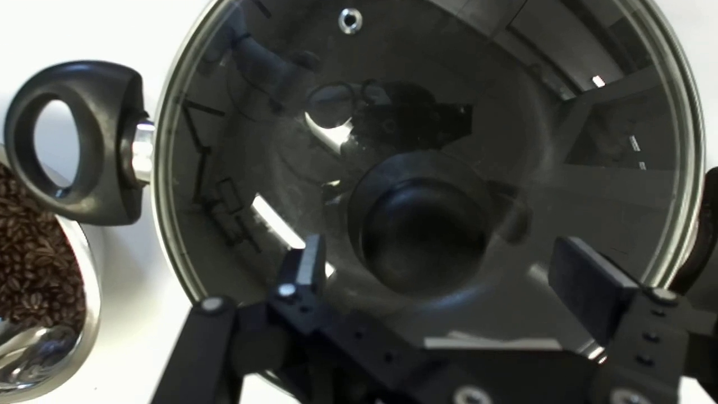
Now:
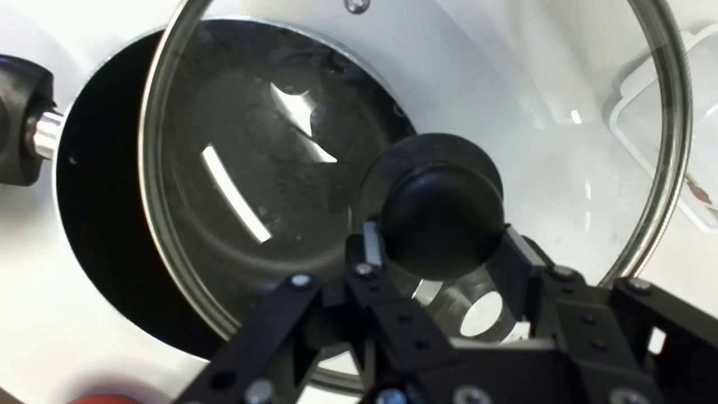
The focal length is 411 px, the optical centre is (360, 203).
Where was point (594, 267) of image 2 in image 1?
out of view
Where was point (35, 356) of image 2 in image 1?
out of view
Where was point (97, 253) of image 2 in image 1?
hidden
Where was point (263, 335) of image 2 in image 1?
on the gripper
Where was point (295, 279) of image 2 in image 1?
on the gripper
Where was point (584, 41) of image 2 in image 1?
out of view
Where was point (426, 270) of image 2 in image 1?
moved
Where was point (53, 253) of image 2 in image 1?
[166, 328]
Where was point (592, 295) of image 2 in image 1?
on the gripper
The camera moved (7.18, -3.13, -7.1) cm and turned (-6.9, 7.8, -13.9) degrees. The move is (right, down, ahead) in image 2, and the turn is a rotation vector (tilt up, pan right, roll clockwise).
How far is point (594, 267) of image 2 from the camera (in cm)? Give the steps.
Same point in image 1: out of view, so can't triangulate
Estimated depth ≈ 38.2 cm
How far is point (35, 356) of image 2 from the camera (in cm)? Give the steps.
Same point in image 1: out of view, so can't triangulate
Estimated depth ≈ 43.2 cm
